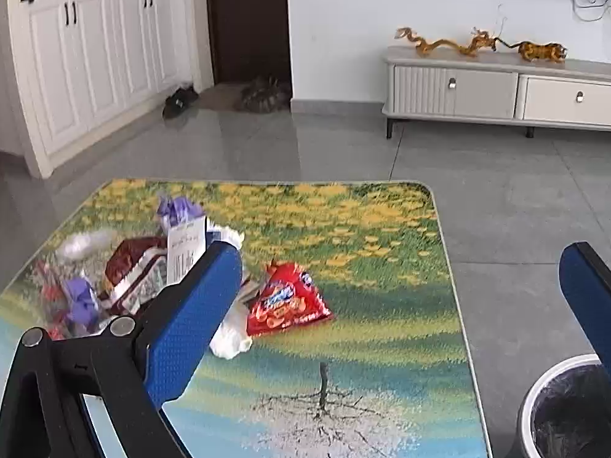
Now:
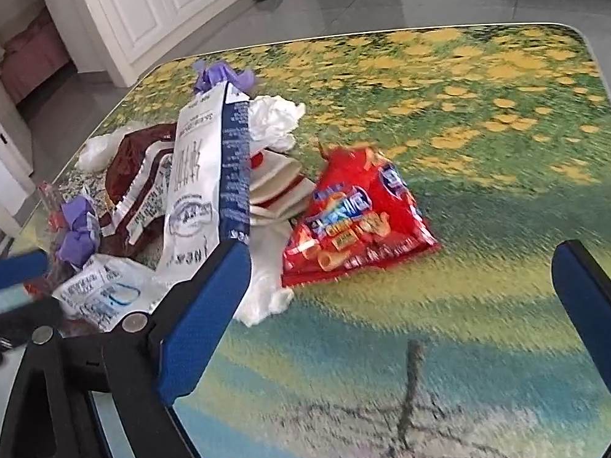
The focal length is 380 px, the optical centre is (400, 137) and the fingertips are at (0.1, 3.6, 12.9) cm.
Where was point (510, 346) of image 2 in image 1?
[375, 362]
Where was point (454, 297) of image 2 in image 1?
[343, 340]
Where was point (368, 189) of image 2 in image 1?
[293, 284]
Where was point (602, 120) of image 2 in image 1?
[432, 248]
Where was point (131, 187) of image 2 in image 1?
[128, 276]
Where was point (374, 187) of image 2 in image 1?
[297, 283]
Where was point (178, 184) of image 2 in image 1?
[175, 278]
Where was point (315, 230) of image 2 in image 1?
[265, 306]
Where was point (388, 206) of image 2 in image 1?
[305, 294]
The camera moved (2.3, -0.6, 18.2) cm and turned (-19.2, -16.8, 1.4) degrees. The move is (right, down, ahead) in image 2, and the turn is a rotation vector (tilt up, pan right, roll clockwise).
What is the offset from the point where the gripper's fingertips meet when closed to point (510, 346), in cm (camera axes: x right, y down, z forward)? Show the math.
Same point in image 1: (375, 362)
Lens distortion: too large to triangulate
Depth by eye ≈ 15.3 cm
Right of the camera ≈ 5.1 cm
Down from the camera ≈ 9.8 cm
Offset = (right, down, depth) - fingertips = (5.1, 9.8, 15.3) - (0.1, 3.6, 12.9) = (5.0, 6.2, 2.4) cm
Between the fingers? no
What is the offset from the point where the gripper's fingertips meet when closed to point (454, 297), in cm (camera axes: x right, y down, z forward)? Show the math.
Same point in image 1: (343, 340)
Lens distortion: too large to triangulate
Depth by eye ≈ 17.9 cm
Right of the camera ≈ 2.7 cm
Down from the camera ≈ 8.1 cm
Offset = (right, down, depth) - fingertips = (2.7, 8.1, 17.9) - (0.1, 3.6, 12.9) = (2.6, 4.5, 5.0) cm
Between the fingers? no
